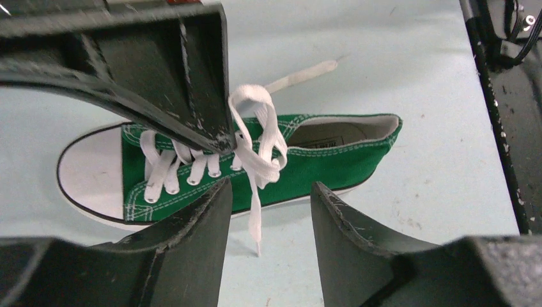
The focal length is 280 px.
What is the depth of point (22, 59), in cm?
9.0
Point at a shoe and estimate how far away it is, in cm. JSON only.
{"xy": [132, 176], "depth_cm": 20.1}
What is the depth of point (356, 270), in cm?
6.7
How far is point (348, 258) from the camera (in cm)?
7.4
